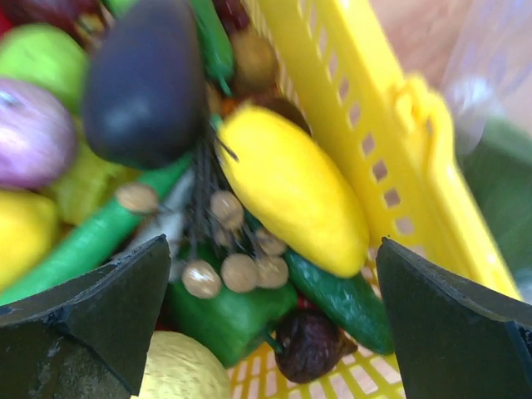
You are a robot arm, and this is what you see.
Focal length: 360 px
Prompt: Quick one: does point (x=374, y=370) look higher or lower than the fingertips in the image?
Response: In the image, point (x=374, y=370) appears lower than the fingertips.

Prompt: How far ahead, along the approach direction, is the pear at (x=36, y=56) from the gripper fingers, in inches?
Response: 6.0 in forward.

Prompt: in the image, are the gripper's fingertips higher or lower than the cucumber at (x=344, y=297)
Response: The gripper's fingertips are higher in the image.

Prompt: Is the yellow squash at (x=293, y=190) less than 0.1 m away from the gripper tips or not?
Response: Yes

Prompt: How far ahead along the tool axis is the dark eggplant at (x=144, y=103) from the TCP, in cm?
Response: 9.0 cm more.

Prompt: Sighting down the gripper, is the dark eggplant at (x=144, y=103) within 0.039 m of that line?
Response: No

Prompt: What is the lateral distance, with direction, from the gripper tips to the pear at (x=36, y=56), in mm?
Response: Close to 165 mm to the left.

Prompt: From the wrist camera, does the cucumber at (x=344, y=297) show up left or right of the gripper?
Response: right

